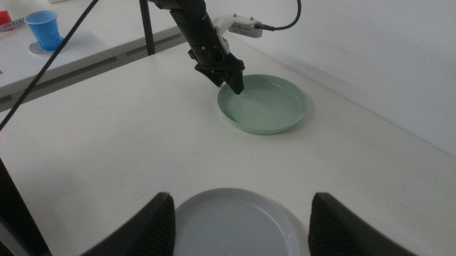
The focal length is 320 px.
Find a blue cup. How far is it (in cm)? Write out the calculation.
Position in the image: (44, 30)
Edge pixels: (35, 36), (57, 23)
Apparent size = √((57 - 35)² + (36 - 23)²) = 26 px
Physical size ≈ 6.2 cm
Depth = focal length × physical size / apparent size = 320 × 6.2 / 26 = 76.3 cm
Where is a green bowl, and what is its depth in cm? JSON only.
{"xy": [265, 109], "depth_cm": 64.1}
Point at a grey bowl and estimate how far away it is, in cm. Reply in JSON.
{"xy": [228, 210], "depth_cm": 47.7}
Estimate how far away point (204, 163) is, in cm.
54.8
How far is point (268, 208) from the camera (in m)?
0.474
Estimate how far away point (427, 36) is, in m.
0.530
